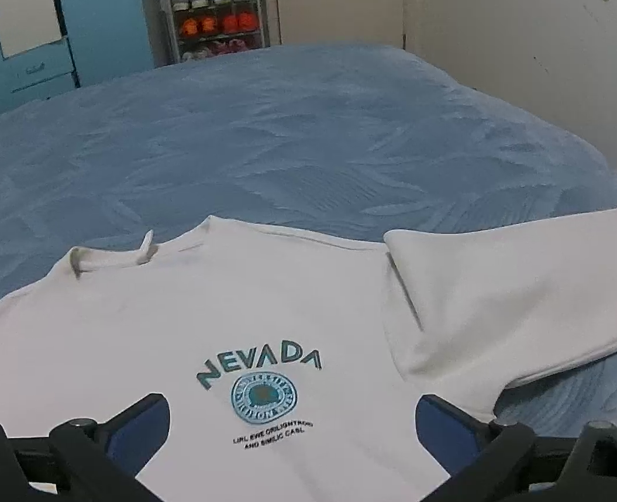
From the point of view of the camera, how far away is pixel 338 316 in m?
0.327

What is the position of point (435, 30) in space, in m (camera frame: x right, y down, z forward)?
(0.666, -1.172, 2.029)

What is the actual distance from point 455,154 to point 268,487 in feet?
1.387

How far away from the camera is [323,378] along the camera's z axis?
0.938 feet

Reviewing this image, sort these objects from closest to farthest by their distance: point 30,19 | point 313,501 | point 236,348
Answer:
point 313,501
point 236,348
point 30,19

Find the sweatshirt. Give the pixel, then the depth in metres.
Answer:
(195, 337), 0.322 metres

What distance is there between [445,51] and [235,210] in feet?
6.573

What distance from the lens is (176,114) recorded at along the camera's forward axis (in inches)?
28.07

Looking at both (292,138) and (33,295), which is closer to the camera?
(33,295)

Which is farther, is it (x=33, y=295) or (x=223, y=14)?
(x=223, y=14)

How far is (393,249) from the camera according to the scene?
1.174ft

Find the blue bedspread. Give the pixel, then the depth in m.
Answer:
(289, 138), 0.578 m

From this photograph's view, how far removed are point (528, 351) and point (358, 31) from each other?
240.8 centimetres

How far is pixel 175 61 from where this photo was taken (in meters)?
2.059

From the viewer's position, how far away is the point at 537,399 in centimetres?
24.8

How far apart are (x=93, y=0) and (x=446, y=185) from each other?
184.6cm

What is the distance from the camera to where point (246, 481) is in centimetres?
23.0

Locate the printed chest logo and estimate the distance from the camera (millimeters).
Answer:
[259, 381], 288 millimeters

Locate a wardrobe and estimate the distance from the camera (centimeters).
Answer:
[13,4], 140.6 centimeters

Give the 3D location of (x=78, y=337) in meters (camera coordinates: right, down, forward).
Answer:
(-0.194, 0.069, 0.328)

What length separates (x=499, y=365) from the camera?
26.6cm
